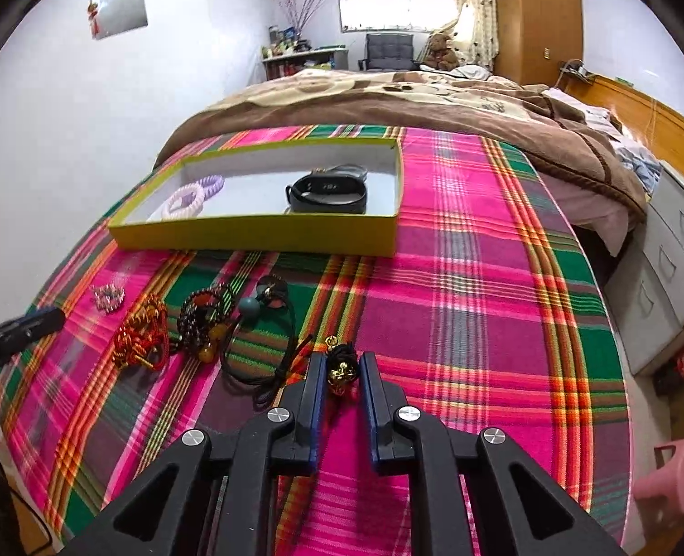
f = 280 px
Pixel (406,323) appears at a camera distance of 6 in.
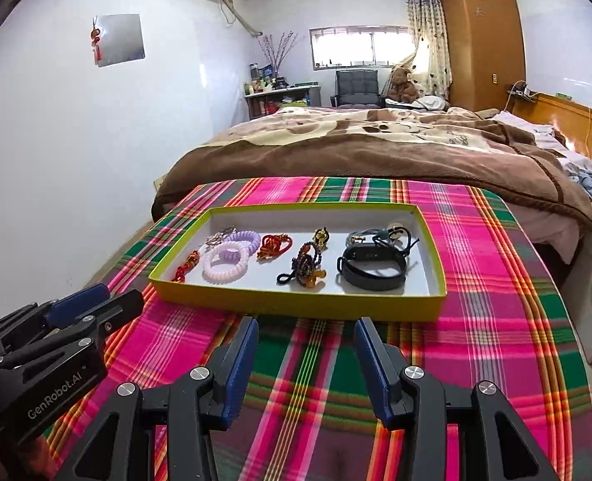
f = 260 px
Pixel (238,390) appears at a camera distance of 3 in.
